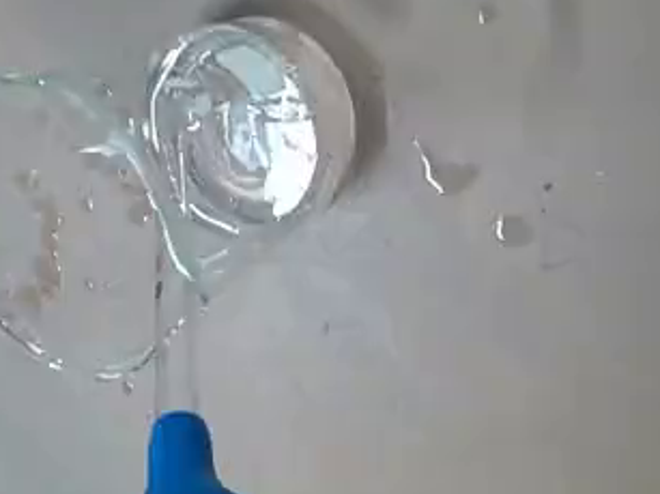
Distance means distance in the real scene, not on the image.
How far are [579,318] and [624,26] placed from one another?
0.324ft

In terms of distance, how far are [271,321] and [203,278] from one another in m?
0.037

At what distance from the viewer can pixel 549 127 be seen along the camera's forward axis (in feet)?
0.910

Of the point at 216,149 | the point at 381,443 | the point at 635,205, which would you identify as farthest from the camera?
the point at 381,443

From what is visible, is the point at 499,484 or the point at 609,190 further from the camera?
the point at 499,484

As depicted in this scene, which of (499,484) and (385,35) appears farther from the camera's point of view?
(499,484)

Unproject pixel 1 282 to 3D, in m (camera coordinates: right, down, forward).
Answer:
(-0.176, 0.019, 0.430)

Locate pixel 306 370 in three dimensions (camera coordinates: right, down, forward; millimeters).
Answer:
(-11, 53, 359)

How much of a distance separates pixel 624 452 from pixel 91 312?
0.816 ft

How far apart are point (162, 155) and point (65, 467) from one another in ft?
0.720

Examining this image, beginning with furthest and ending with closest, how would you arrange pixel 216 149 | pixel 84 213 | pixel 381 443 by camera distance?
pixel 84 213, pixel 381 443, pixel 216 149

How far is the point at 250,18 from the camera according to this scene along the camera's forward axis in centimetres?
30.8

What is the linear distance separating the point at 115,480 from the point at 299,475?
0.412 ft

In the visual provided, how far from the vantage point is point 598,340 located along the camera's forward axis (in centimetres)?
29.7

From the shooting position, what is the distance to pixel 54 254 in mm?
403

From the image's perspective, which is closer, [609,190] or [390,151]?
[609,190]

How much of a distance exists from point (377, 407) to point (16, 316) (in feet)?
0.688

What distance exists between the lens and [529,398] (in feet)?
1.040

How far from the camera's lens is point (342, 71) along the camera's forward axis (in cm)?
30.1

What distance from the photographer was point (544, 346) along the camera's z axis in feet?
1.006

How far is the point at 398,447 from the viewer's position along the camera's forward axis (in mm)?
353

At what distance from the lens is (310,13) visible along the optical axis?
298 mm

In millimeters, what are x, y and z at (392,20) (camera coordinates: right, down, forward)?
(20, -76, 286)
